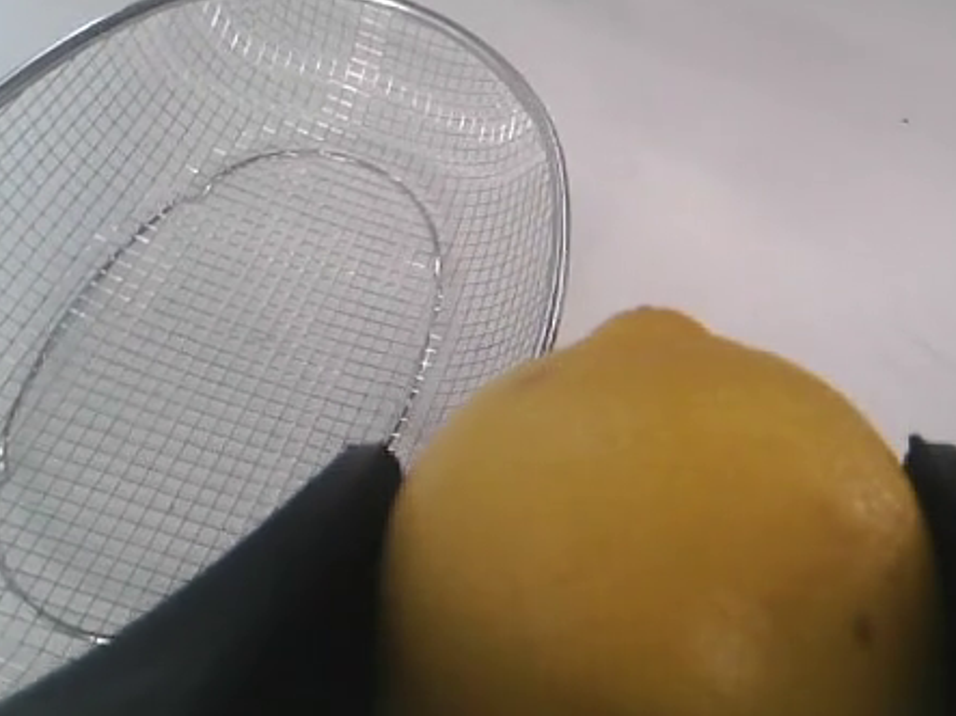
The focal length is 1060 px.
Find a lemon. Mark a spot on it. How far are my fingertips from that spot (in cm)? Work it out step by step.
Where the fingertips would meet: pixel (652, 520), depth: about 12.0 cm
Lemon: pixel (663, 596), depth: about 8.6 cm
Forward = object depth - fingertip depth = 8.6 - 12.0 = -3.4 cm
Right of the fingertips: about 0.0 cm
Down from the fingertips: about -0.3 cm
Total distance = sqrt(forward^2 + right^2 + down^2) = sqrt((-3.4)^2 + 0.0^2 + (-0.3)^2) = 3.4 cm
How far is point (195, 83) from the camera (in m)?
0.419
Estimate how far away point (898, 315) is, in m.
0.496
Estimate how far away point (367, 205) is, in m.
0.444
